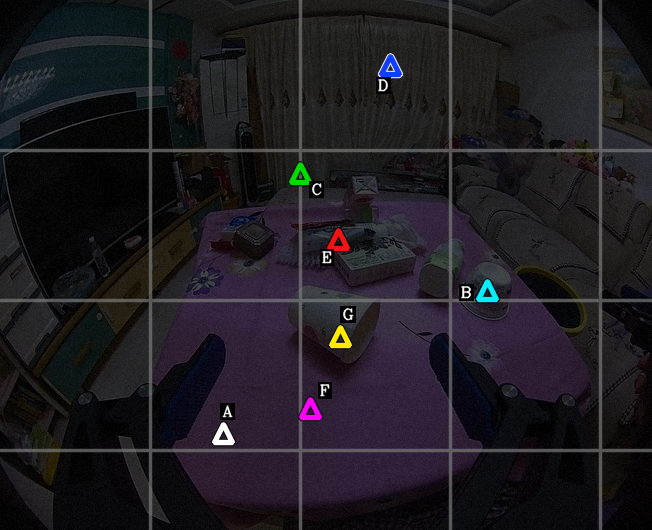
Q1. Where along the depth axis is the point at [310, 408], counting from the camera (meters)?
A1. 0.24 m

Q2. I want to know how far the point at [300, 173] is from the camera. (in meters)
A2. 2.94 m

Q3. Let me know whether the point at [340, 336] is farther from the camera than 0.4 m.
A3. No

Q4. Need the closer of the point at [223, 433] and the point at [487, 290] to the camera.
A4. The point at [223, 433]

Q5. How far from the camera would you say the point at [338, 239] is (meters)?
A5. 0.43 m

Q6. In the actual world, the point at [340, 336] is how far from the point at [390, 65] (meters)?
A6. 3.06 m

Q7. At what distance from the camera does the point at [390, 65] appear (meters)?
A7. 2.05 m

